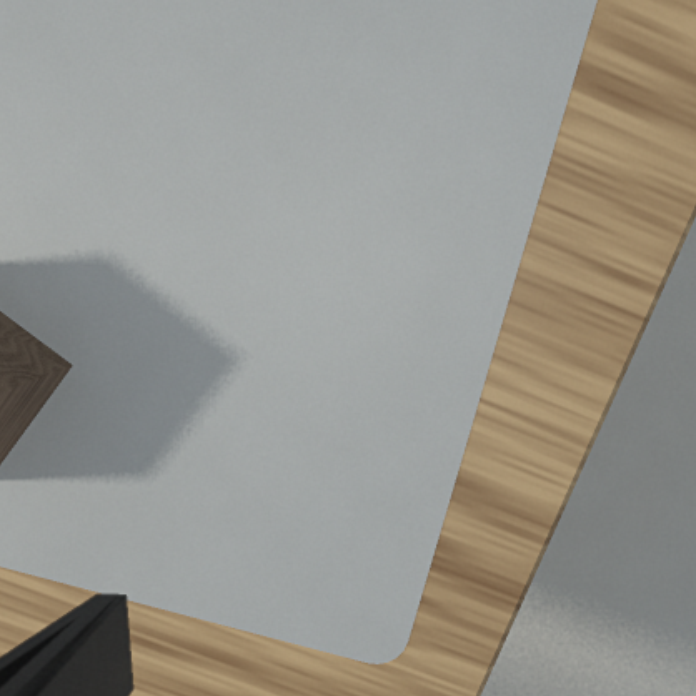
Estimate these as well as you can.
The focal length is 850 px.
Query: In the image from the wrist camera, what shift lines the gripper up on the point at <0, 203>? A rough figure will do. Reply in plain English.
Result: 0.15m to the left and 0.06m up, then it's aligned.
Query: how much further forward from the jaw tips to the point at <280, 100>
A rough figure will do. Reply in plain English.
Result: About 0.15m.
Query: Teleop check — nudging the hand 0.21m forward, would it still be short of the point at <0, 203>? (yes/no)
Result: No.
